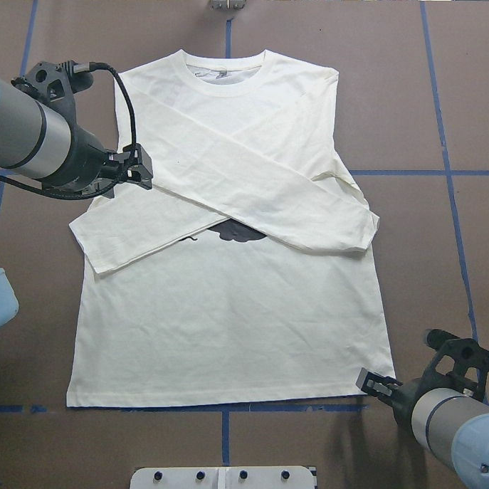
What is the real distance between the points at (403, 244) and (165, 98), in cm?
51.2
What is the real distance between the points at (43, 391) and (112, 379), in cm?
10.6
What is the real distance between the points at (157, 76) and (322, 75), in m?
0.320
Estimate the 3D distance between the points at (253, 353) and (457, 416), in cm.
35.6
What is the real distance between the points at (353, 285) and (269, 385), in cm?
21.3
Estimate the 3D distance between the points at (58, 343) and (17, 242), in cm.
19.3
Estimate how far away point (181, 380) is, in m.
0.766
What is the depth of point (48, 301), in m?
0.814
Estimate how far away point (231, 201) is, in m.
0.867
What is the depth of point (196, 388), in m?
0.763
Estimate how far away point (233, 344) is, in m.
0.788
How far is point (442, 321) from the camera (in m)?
0.807
